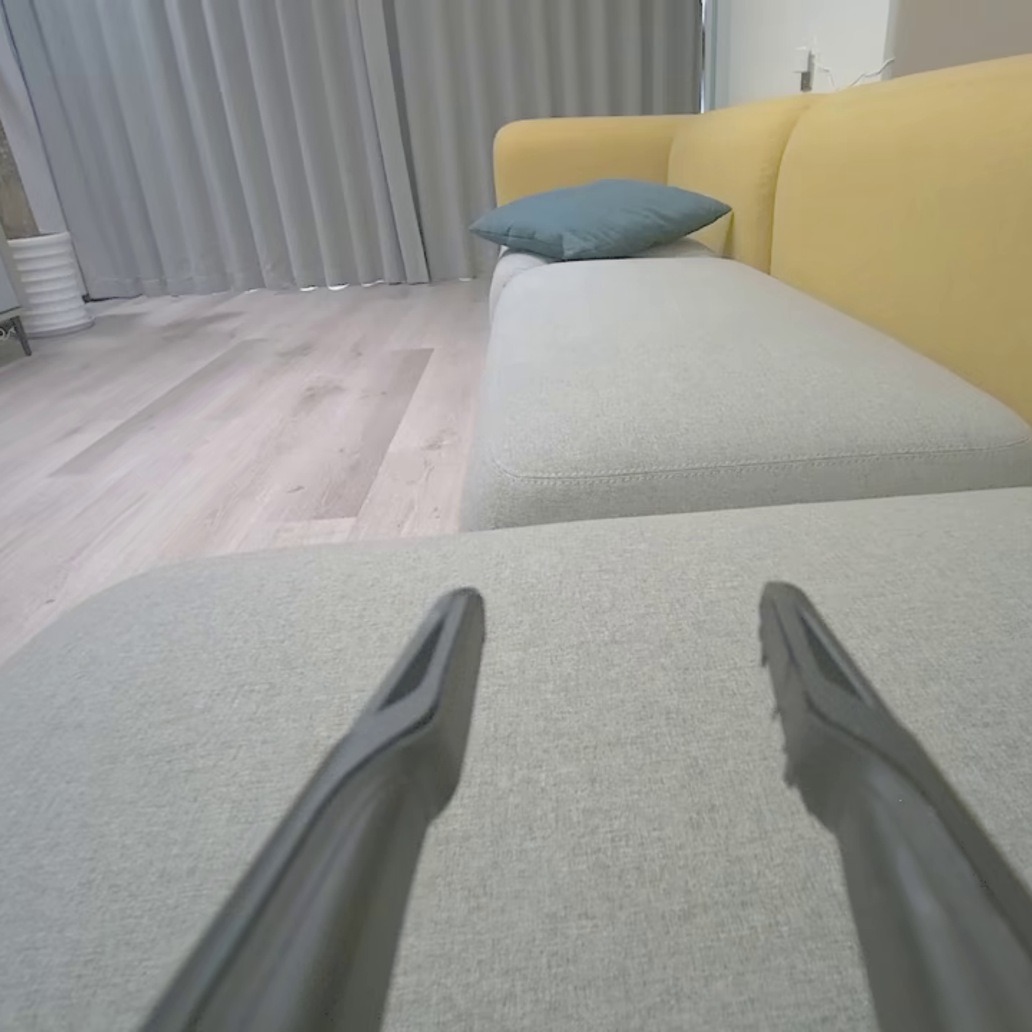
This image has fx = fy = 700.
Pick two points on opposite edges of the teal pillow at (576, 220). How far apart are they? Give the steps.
Actual span ≈ 65.1 cm
Endpoints: (470, 228), (728, 210)
Apparent span = √((728 − 470)² + (228 − 210)²) = 259 px
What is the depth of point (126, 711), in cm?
30.4
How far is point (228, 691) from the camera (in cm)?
31.0
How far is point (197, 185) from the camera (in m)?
3.223
